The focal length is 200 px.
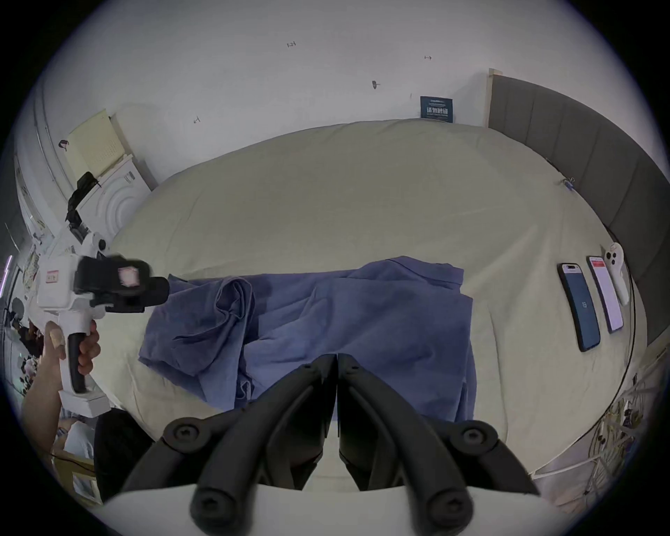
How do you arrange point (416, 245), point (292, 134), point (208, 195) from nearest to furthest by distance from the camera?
point (416, 245), point (208, 195), point (292, 134)

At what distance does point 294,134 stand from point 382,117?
43.9 centimetres

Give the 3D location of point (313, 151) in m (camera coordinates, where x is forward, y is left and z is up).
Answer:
(0.533, 0.065, 0.353)

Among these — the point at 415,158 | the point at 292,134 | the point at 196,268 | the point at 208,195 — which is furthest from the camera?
the point at 292,134

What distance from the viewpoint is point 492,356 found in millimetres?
157

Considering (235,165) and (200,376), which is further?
(235,165)

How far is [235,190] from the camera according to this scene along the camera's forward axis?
0.467 m

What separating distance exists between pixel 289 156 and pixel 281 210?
0.305 m

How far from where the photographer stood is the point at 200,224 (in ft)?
1.303

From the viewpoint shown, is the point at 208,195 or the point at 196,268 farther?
the point at 208,195

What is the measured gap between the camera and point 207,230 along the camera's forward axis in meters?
0.375

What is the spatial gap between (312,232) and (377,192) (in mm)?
146

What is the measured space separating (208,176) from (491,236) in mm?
920

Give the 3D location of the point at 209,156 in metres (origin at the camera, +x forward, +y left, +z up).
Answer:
(0.931, 0.775, 0.689)

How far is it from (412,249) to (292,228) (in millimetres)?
192

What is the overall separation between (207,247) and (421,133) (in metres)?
0.717

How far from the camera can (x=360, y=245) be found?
275 mm

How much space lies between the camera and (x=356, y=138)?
22.37 inches

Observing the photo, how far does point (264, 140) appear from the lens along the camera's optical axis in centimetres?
85.8

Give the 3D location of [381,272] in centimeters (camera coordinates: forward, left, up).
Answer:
(22.4, -5.4, -0.4)

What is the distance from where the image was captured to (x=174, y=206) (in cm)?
53.7

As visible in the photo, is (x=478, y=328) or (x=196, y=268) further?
(x=196, y=268)

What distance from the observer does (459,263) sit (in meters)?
0.230
